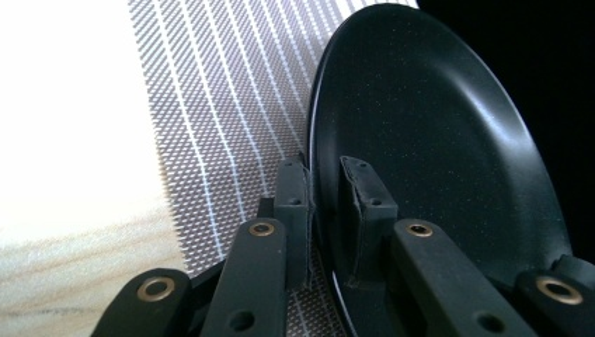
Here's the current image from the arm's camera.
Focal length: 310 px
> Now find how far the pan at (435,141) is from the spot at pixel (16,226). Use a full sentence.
The vector from the spot at pixel (16,226) to the pan at (435,141) has a length of 0.204 meters.
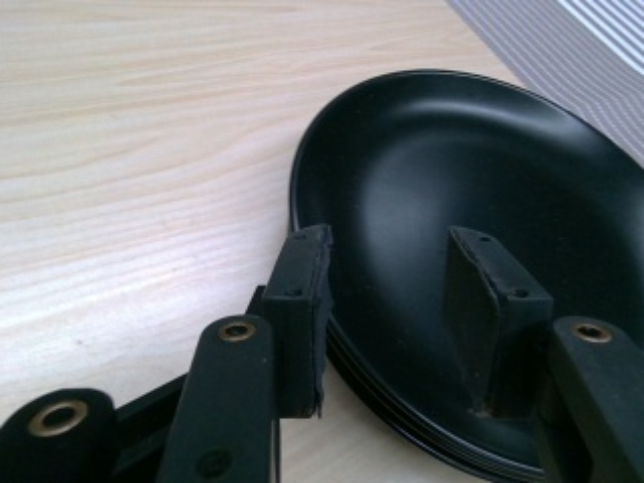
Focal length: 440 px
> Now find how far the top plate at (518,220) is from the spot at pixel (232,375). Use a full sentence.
The vector from the spot at pixel (232,375) to the top plate at (518,220) has a length of 0.216 meters.
